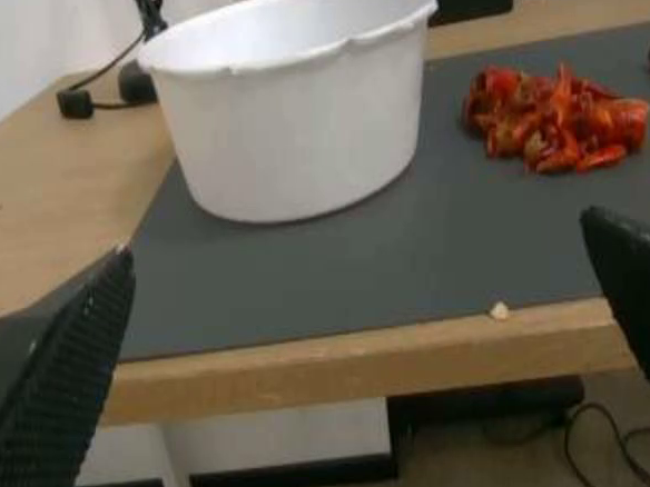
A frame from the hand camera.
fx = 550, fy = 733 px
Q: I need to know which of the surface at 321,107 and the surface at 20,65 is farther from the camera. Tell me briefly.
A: The farther one is the surface at 20,65.
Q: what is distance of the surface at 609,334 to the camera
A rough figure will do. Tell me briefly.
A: Its depth is about 27 cm.
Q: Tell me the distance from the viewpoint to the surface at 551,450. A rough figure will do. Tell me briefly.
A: Roughly 122 cm from the viewpoint.
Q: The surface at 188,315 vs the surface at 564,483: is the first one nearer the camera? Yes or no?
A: yes
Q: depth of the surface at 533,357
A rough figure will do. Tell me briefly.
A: Estimated at 28 cm.
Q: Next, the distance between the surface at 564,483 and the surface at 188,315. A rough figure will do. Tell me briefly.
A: I get 107 cm.
